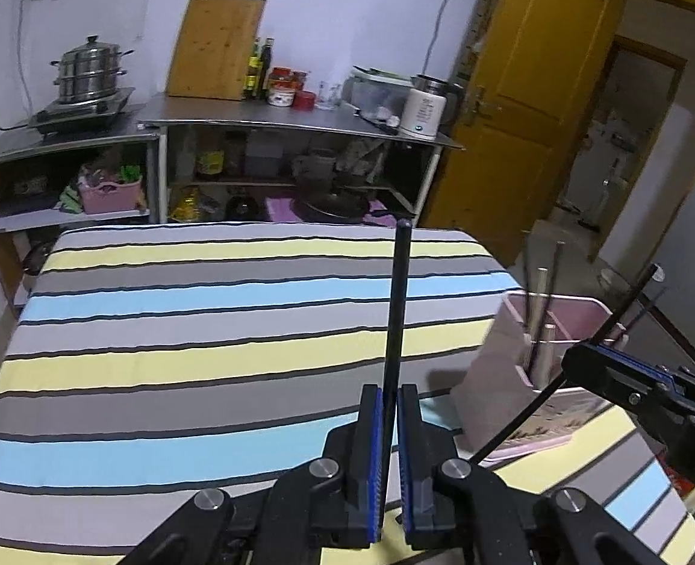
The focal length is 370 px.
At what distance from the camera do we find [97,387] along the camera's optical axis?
0.294 meters

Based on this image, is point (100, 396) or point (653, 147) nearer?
point (100, 396)

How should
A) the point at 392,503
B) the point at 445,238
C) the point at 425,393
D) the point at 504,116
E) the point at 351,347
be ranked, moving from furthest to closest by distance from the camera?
the point at 504,116, the point at 445,238, the point at 351,347, the point at 425,393, the point at 392,503

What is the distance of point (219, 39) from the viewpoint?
115.4 cm

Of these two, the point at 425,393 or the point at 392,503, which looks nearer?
the point at 392,503

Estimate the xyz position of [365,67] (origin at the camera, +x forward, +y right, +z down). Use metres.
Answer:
(1.471, 0.057, -0.971)

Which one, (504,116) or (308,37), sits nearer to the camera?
(308,37)

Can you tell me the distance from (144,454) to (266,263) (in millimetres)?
309

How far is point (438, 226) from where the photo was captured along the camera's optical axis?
1736 mm

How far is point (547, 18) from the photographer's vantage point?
115.1 centimetres

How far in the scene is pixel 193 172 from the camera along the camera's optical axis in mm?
1369

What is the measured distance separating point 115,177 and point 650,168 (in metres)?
3.324

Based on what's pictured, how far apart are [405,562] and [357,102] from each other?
1574 millimetres

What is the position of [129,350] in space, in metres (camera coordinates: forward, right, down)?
(0.340, -0.234, 0.068)

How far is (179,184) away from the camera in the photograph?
1349 millimetres

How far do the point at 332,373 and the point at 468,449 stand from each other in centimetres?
16.1

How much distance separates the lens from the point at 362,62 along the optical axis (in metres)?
1.451

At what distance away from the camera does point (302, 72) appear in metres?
1.398

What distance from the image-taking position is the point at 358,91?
142.6 centimetres

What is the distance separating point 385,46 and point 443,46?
0.314 metres

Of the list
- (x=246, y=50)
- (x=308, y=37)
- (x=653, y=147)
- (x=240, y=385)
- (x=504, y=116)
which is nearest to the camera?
(x=240, y=385)

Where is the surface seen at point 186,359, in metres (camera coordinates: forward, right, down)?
(0.352, -0.168, 0.077)

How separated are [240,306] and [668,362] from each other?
121.3cm
